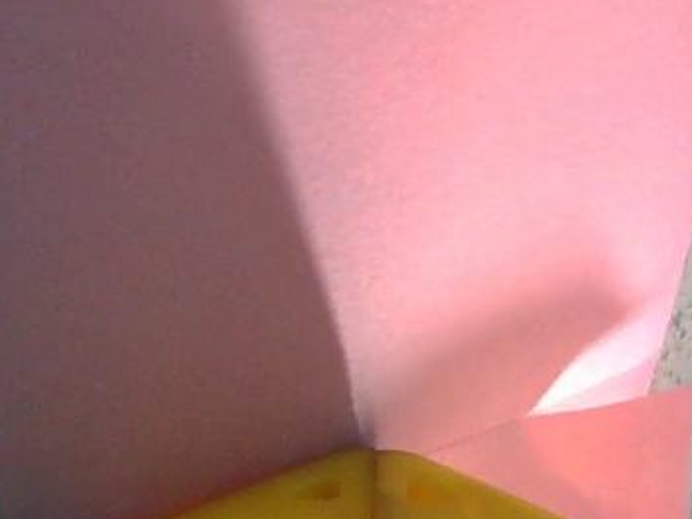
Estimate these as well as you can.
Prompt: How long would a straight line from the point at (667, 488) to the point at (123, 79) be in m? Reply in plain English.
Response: The Euclidean distance from the point at (667, 488) to the point at (123, 79) measures 0.140 metres.

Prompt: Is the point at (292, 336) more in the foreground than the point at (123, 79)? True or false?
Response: false

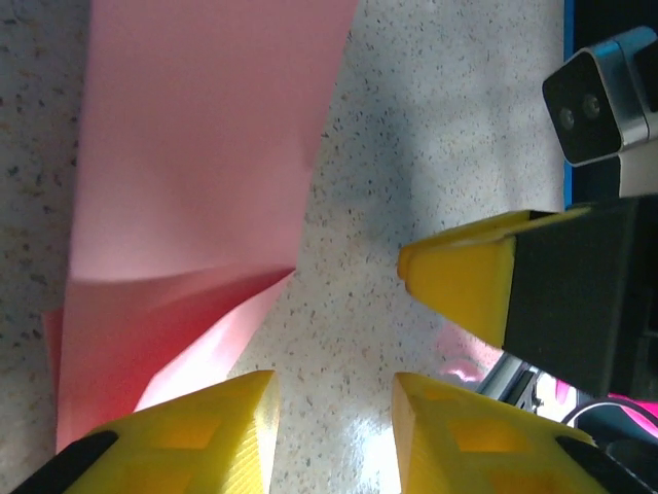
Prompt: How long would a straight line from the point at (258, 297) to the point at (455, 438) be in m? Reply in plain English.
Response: The Euclidean distance from the point at (258, 297) to the point at (455, 438) measures 0.101 metres.

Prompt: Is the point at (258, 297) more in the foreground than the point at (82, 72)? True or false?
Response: false

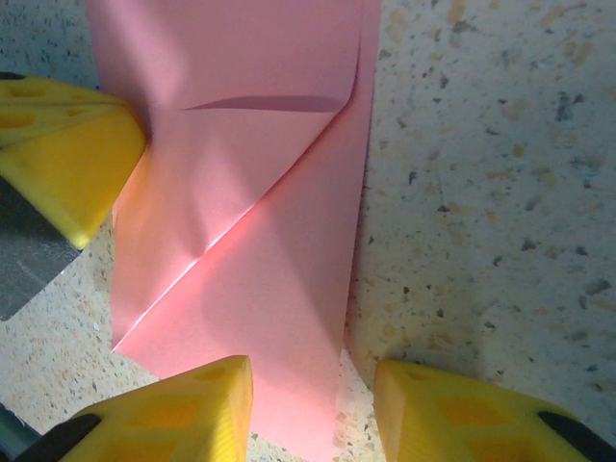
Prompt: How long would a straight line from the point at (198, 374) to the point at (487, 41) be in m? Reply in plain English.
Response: The Euclidean distance from the point at (198, 374) to the point at (487, 41) measures 0.085 metres.

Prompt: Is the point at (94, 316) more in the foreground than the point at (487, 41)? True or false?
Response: false

